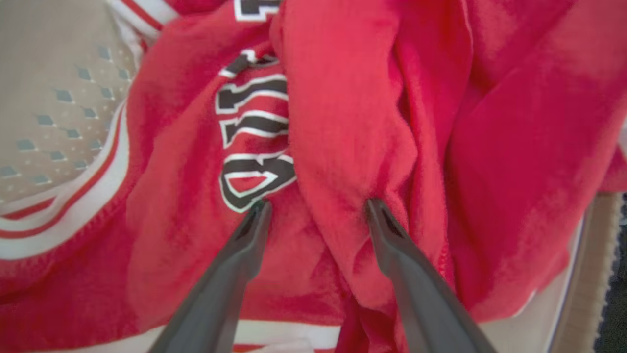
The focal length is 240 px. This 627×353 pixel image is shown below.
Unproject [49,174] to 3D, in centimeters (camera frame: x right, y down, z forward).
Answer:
(-12.5, -0.6, 10.5)

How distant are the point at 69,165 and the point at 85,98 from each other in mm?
35

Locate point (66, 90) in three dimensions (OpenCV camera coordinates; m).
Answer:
(-0.107, -0.042, 0.097)

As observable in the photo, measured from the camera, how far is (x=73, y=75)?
9.7cm

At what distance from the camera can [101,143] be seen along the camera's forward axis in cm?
12.5

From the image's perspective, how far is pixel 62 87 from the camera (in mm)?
95

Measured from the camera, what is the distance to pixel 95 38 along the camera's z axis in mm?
96

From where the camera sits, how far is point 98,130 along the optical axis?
12.0 cm

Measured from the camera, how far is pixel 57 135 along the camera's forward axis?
102 millimetres

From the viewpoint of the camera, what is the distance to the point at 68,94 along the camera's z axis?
9.9 centimetres

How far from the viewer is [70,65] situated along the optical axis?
94 mm

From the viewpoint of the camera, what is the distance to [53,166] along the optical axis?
0.346ft

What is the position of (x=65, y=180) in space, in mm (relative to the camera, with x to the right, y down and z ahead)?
(-126, -3, 115)
